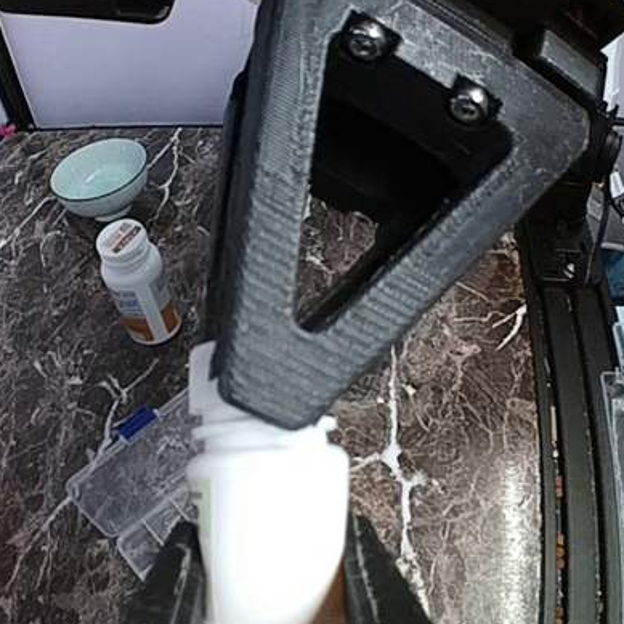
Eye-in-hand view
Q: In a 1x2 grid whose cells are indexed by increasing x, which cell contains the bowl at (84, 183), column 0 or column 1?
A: column 0
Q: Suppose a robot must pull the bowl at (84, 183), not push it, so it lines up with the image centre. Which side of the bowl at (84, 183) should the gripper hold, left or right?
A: right
